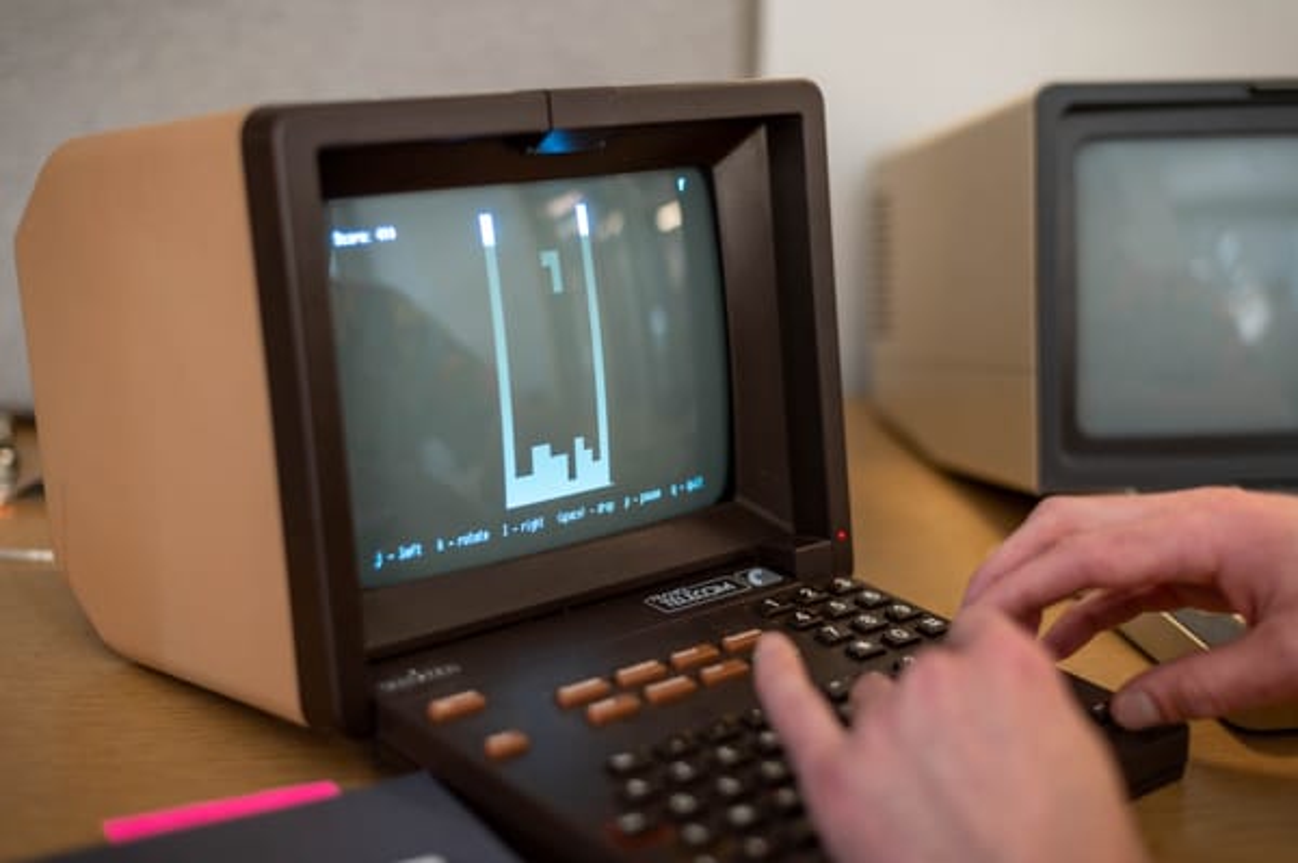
Q1. Between the spot at pixel x=184, y=435 and the spot at pixel x=1028, y=256, what's closest to the camera?
A1. The spot at pixel x=184, y=435 is closer.

Q2. Check which of the black monitor screen at x=526, y=364 and the pink strip object at x=215, y=812 is farther from the camera.
A2. My answer is the black monitor screen.

Q3. Given 500 mm, is the beige monitor casing at x=265, y=405 nearer the camera than that?
A3. No.

Q4. Where along the depth axis is the spot at pixel x=122, y=466, counting from the camera? Roughly is fine.
A4. Close to 790 mm.

Q5. I'd like to know the distance between the black monitor screen at x=526, y=364 and the pink strip object at x=215, y=812. Roughly is fine.
A5. Roughly 222 mm.

Q6. depth from camera for the spot at pixel x=706, y=409
Roughly is fine.
A6. About 887 mm.

Q7. how far apart the spot at pixel x=184, y=435 and the beige monitor casing at x=265, y=405
Roughly is fine.
A7. Just about 55 mm.

